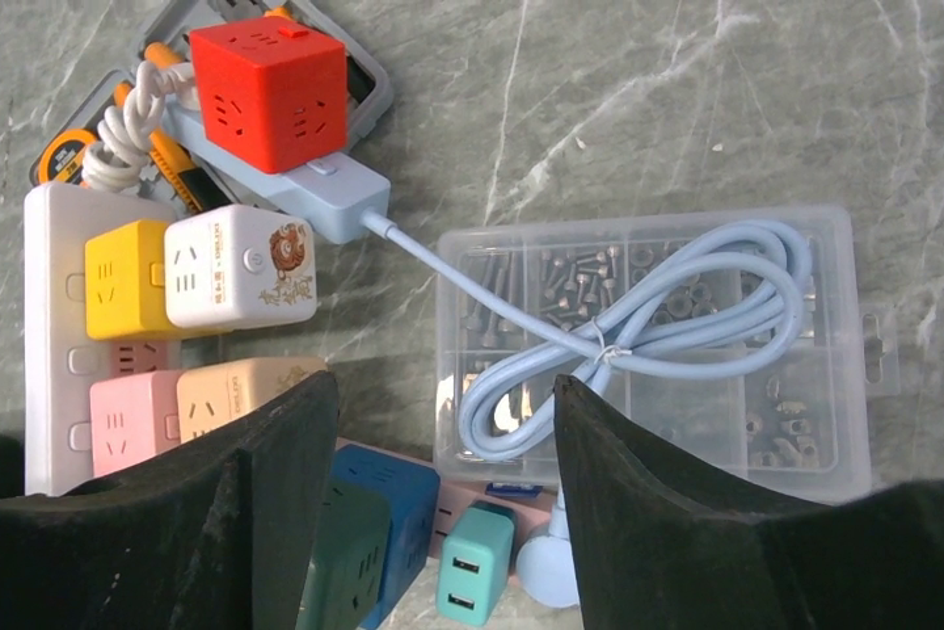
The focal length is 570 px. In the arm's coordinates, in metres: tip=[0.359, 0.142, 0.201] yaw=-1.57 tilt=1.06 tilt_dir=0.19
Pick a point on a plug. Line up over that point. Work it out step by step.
Plug: at (480, 538)
Where the gripper would land: (559, 394)
Offset right in the image ≈ -0.025 m
Offset up in the image ≈ -0.066 m
Image right, in the arm's axes = (cos(yaw), sin(yaw)) = (cos(-1.57), sin(-1.57)) = (0.001, -1.000)
Image up, in the arm's axes = (-sin(yaw), cos(yaw)) = (1.000, 0.001)
Move = offset right × image right + offset up × image up = -0.025 × (0.001, -1.000) + (-0.066) × (1.000, 0.001) = (-0.066, 0.025) m
Goal = tip + move = (0.359, 0.142) + (-0.066, 0.025) = (0.293, 0.167) m
Length of the move = √((-0.066)² + 0.025²) = 0.071 m
Lined up before the move (within 0.02 m)? 0.071 ≥ 0.02, so no
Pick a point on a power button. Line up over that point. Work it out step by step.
Power button: at (252, 256)
Where the gripper would land: (559, 394)
Offset right in the image ≈ -0.131 m
Offset up in the image ≈ 0.065 m
Image right, in the arm's axes = (cos(yaw), sin(yaw)) = (cos(-1.57), sin(-1.57)) = (0.001, -1.000)
Image up, in the arm's axes = (-sin(yaw), cos(yaw)) = (1.000, 0.001)
Move = offset right × image right + offset up × image up = -0.131 × (0.001, -1.000) + 0.065 × (1.000, 0.001) = (0.065, 0.131) m
Goal = tip + move = (0.359, 0.142) + (0.065, 0.131) = (0.424, 0.273) m
Length of the move = √(0.065² + 0.131²) = 0.146 m
Lined up before the move (within 0.02 m)? 0.146 ≥ 0.02, so no
